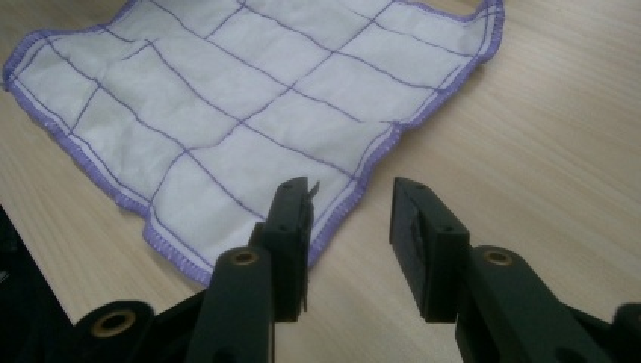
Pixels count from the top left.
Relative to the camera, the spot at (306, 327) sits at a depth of 14.3 cm.
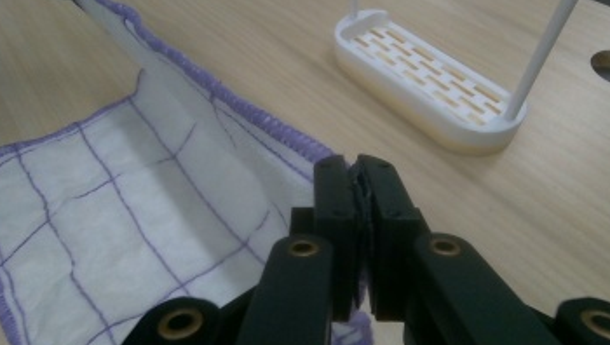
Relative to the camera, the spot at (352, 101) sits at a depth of 29.6 cm.
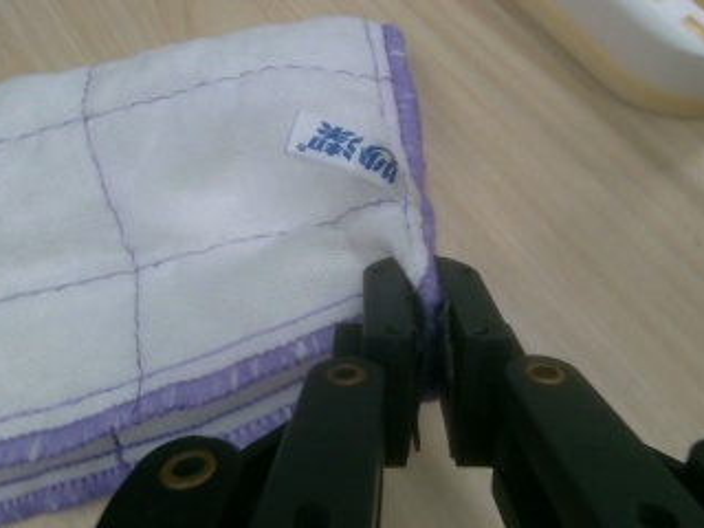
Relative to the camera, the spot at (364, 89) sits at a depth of 12.8 cm.
